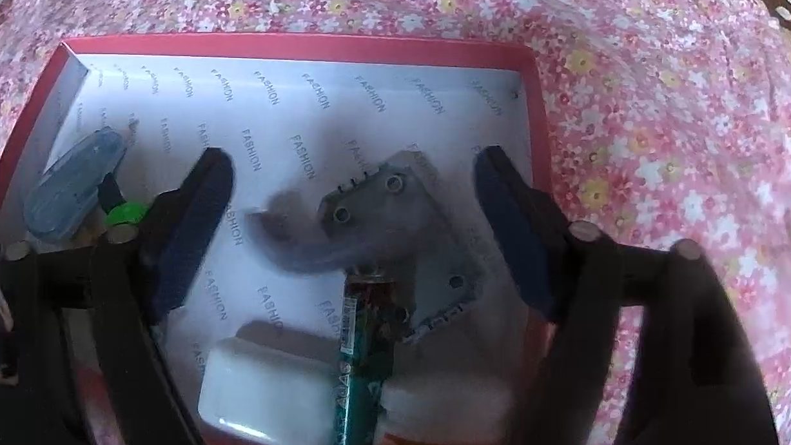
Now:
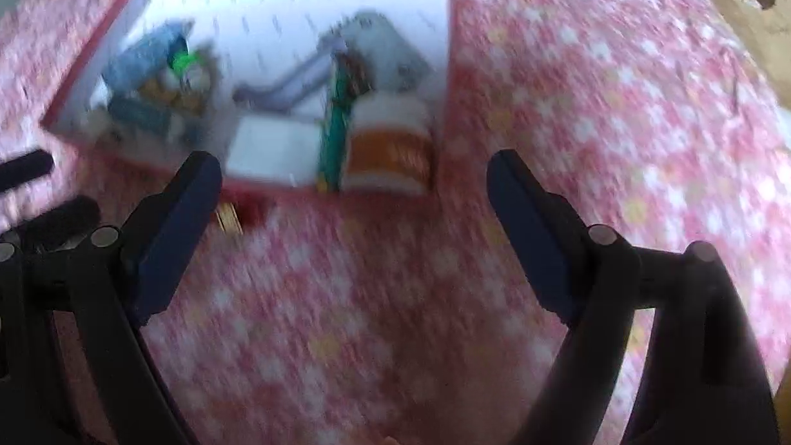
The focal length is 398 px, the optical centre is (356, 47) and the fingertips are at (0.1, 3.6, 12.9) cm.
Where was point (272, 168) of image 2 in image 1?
[265, 429]
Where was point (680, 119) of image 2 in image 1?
[787, 314]
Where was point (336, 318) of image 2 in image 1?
out of view
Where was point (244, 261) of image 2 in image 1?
out of view
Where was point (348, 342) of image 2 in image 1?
out of view
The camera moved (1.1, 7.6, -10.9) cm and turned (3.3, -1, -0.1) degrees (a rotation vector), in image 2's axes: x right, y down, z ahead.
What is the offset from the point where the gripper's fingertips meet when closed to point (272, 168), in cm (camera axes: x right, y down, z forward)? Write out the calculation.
Match in image 1: (265, 429)
Lens distortion: too large to triangulate
Depth ≈ 18.7 cm
Right of the camera ≈ -4.1 cm
Down from the camera ≈ 6.0 cm
From the fingertips = (right, down, depth) − fingertips = (-4.1, 6.0, 18.7) − (0.1, 3.6, 12.9) = (-4.2, 2.4, 5.8) cm
If I closed now, would that point be between the fingertips? no
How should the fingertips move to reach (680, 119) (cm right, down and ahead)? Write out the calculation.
Match in image 1: (787, 314)
Lens distortion: too large to triangulate
Depth ≈ 15.3 cm
Right of the camera ≈ 16.9 cm
Down from the camera ≈ 3.7 cm
From the fingertips = (right, down, depth) − fingertips = (16.9, 3.7, 15.3) − (0.1, 3.6, 12.9) = (16.8, 0.1, 2.4) cm
If I closed now, would that point be between the fingertips? no
